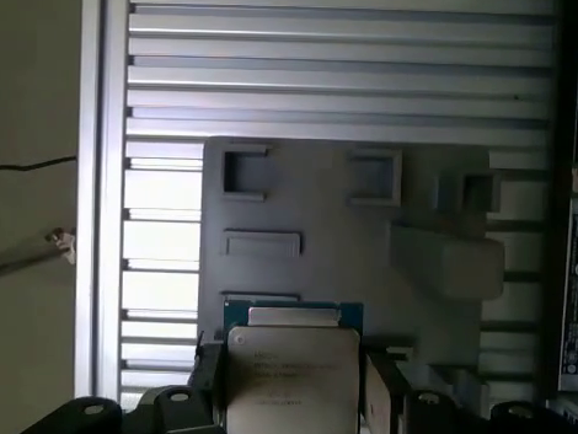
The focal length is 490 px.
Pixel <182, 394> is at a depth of 118 millimeters.
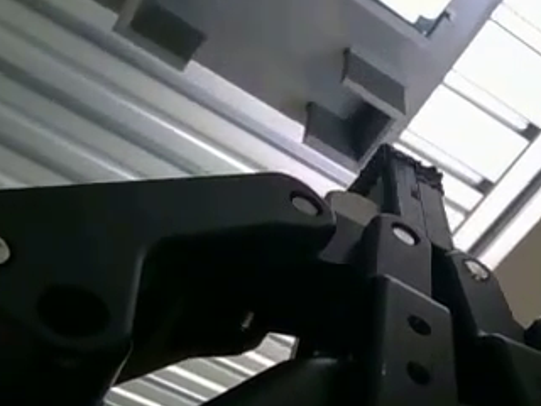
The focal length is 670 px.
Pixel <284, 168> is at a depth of 370 millimeters.
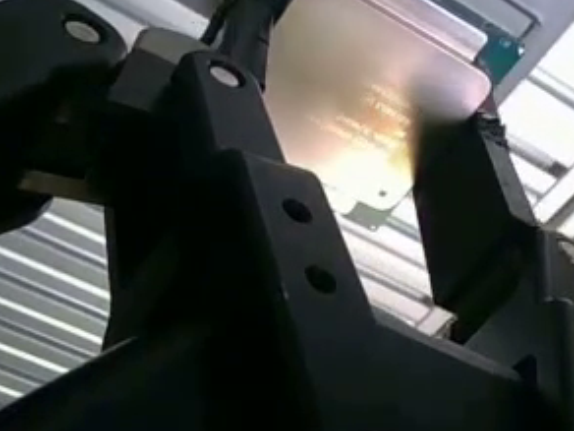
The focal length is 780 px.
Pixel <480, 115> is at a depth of 143 millimeters.
